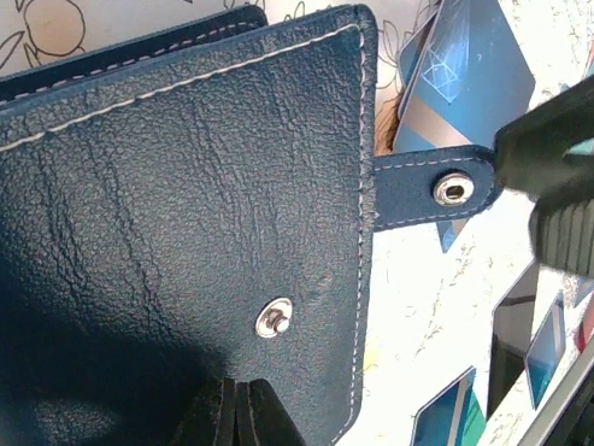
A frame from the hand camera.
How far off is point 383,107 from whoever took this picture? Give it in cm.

Point 383,107 sits 14.5 cm from the camera.

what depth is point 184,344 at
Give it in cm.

The distance between the lens and point 184,344 is 8.3 cm.

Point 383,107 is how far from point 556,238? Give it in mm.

The estimated distance from point 383,107 to point 556,238 is 59 mm.

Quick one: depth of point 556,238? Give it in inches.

From the lens, point 556,238 is about 4.0 in away.

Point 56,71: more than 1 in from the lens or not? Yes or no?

yes

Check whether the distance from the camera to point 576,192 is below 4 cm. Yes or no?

no

